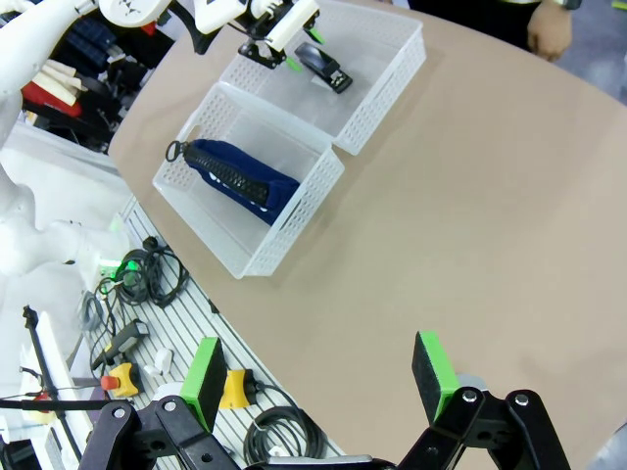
depth of the stapler at <325, 66> = 0.501m
depth of the surface at <34, 283> = 1.705m
depth of the pouch at <240, 176> = 0.466m
depth of the slatted rack at <177, 334> = 0.776m
depth of the surface at <370, 42> = 0.521m
depth of the surface at <473, 92> = 0.426m
